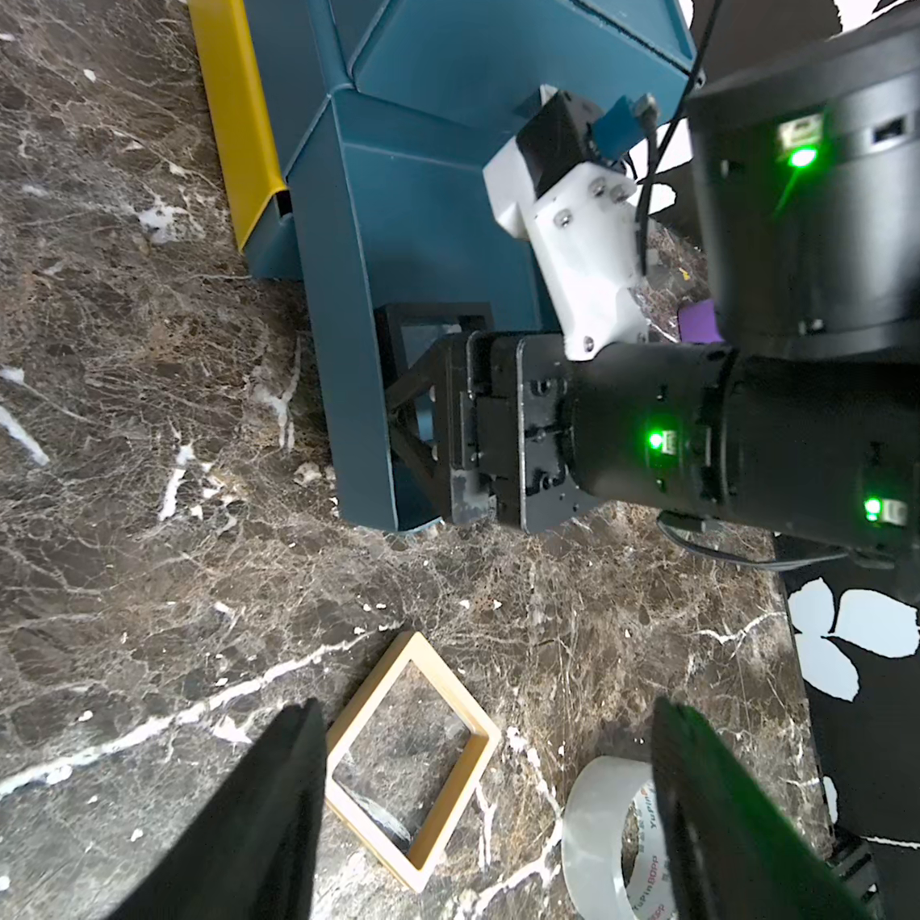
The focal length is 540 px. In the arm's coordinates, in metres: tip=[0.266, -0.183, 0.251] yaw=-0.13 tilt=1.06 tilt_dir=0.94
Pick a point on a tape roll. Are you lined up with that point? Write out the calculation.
Tape roll: pixel (613, 784)
Spot straight below the gripper: (176, 691)
Error right in the picture ≈ 0.284 m
Error up in the picture ≈ -0.061 m
Picture right, in the arm's axes = (cos(yaw), sin(yaw)) = (cos(-0.13), sin(-0.13)) = (0.992, -0.130)
Picture up, in the arm's axes = (-sin(yaw), cos(yaw)) = (0.130, 0.992)
Move = error right · picture right + error up · picture up = 0.284 · (0.992, -0.130) + (-0.061) · (0.130, 0.992) = (0.274, -0.097) m
Target = tip + move = (0.266, -0.183) + (0.274, -0.097) = (0.540, -0.280) m
Length of the move = √(0.274² + (-0.097)²) = 0.291 m
Lined up (within 0.02 m)? 0.291 ≥ 0.02, so no
